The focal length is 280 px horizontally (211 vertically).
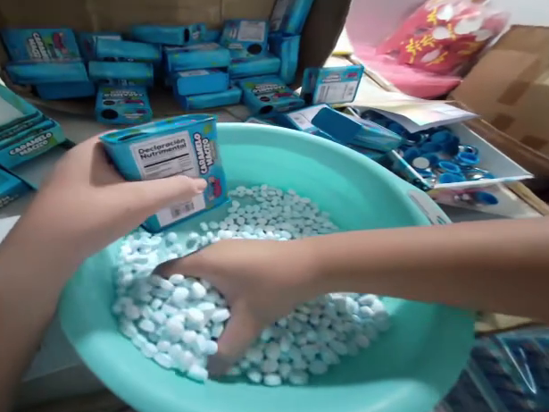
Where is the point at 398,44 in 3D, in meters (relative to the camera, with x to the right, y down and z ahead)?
(0.470, -0.839, 1.150)

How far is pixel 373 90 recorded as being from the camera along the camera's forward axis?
2.067ft

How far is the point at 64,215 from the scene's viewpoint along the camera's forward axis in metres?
0.124

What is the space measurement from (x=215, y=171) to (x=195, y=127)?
50mm

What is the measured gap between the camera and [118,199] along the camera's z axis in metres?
0.137

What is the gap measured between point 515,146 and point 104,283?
135.3 centimetres

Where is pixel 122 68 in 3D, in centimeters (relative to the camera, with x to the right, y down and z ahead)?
(-22.8, -27.9, 35.4)

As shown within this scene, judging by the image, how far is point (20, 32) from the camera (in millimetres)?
281

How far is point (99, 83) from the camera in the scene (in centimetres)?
36.2

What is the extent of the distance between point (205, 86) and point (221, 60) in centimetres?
5.6

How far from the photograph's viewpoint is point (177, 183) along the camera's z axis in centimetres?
16.3

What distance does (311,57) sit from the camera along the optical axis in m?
0.479

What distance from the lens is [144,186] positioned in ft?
0.484

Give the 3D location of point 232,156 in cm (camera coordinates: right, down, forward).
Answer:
(-5.8, -8.9, 37.1)

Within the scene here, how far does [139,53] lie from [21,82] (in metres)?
0.176

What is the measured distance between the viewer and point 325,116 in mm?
398

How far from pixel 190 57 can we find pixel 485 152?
493 mm

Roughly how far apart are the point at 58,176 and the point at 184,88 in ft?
1.075
